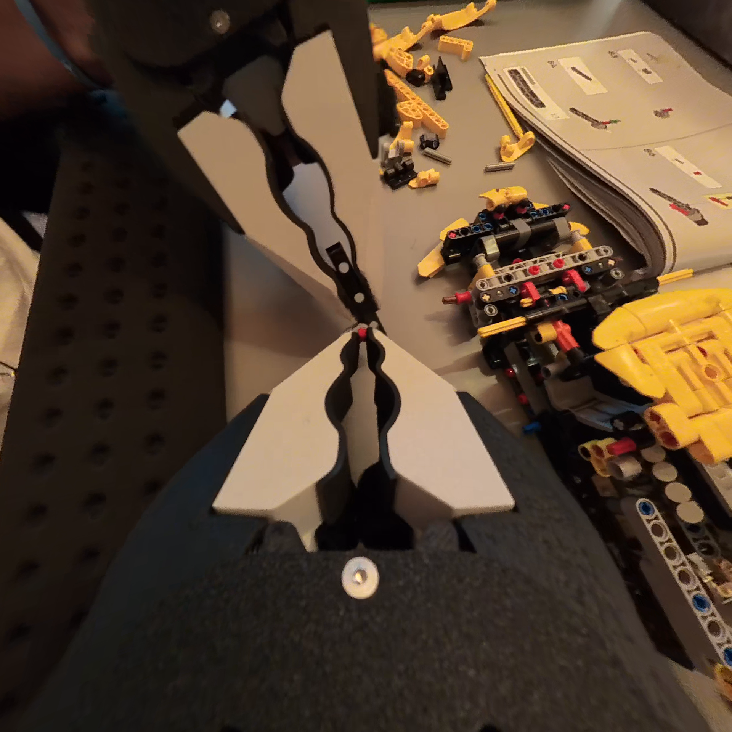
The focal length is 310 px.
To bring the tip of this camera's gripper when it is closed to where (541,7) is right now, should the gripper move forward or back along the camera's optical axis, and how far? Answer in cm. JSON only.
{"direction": "forward", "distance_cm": 17.1}

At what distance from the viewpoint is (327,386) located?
0.321 ft

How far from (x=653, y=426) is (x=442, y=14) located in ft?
1.424

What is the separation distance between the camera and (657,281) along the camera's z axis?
0.156 metres

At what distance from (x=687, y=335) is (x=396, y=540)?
0.149m

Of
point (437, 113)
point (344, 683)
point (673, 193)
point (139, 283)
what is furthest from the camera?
point (437, 113)

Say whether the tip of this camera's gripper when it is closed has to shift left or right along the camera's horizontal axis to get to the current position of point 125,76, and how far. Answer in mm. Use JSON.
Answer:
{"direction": "left", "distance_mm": 83}

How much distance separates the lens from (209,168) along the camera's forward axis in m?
0.120

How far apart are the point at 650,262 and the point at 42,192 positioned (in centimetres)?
48.7

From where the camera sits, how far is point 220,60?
0.362ft

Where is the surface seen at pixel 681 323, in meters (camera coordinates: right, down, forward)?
(0.127, -0.017, 0.123)

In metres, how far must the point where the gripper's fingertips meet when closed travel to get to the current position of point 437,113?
0.221

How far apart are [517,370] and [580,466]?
0.055 meters

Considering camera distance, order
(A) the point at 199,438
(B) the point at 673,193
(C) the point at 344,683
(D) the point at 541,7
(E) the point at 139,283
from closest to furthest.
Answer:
(C) the point at 344,683 < (A) the point at 199,438 < (E) the point at 139,283 < (B) the point at 673,193 < (D) the point at 541,7

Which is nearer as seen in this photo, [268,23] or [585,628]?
[585,628]

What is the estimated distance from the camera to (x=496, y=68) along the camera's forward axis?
277 millimetres

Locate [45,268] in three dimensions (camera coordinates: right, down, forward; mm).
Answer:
(-183, -56, 175)

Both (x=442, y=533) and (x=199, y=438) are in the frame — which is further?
(x=199, y=438)

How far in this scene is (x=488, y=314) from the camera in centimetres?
16.6

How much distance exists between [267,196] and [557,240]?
0.169 metres

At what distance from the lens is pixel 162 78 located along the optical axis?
10.8 cm

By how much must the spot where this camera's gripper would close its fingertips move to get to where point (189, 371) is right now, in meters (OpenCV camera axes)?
(-0.091, 0.018, 0.007)

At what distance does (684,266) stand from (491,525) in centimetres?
23.6

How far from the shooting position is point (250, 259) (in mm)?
205

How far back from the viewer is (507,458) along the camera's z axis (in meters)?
0.074

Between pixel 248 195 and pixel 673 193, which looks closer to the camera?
pixel 248 195

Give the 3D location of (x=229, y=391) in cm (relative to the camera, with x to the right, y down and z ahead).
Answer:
(-7.7, 1.5, 17.4)
